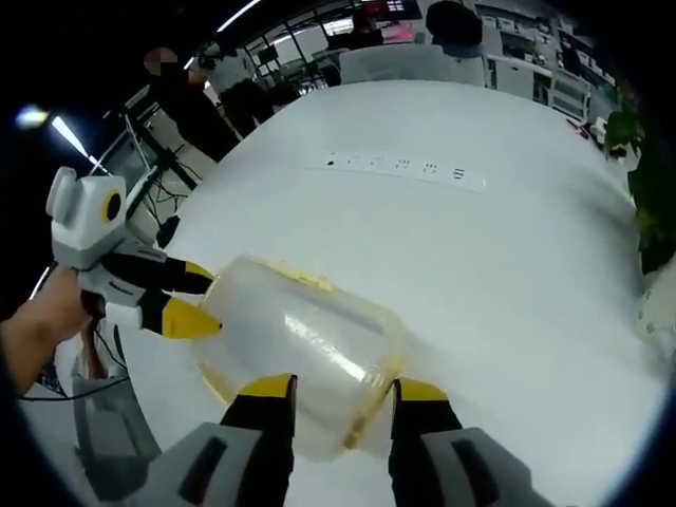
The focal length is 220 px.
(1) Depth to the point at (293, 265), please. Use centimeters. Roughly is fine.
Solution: approx. 27 centimeters
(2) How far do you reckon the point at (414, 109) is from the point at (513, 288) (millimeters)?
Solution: approx. 452 millimeters
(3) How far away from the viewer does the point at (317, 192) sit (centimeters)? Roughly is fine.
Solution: approx. 32 centimeters
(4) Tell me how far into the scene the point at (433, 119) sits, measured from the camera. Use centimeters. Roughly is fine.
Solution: approx. 35 centimeters
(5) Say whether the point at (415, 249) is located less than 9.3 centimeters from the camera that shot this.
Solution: no
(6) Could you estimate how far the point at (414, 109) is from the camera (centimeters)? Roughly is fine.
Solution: approx. 40 centimeters
